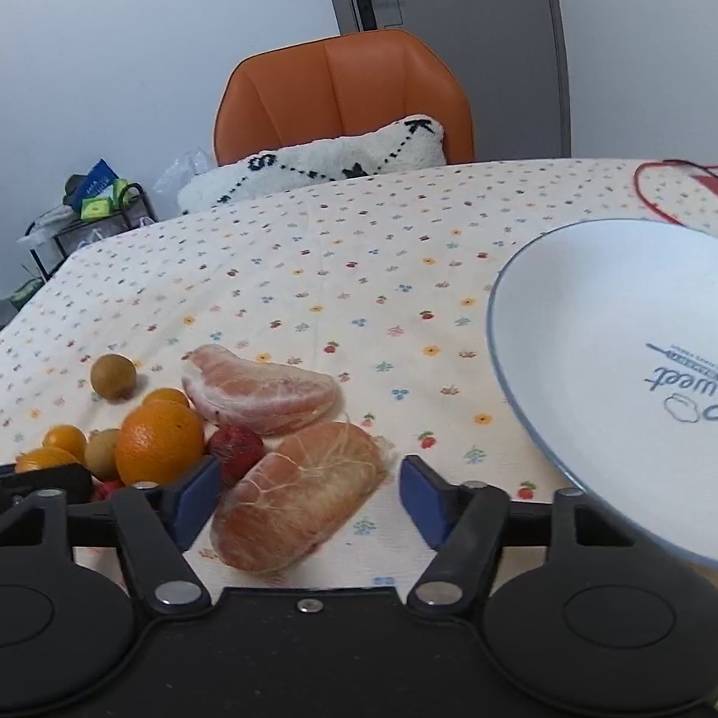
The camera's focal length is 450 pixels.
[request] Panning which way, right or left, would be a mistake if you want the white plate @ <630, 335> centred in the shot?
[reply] left
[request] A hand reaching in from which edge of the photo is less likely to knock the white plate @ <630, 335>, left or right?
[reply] left
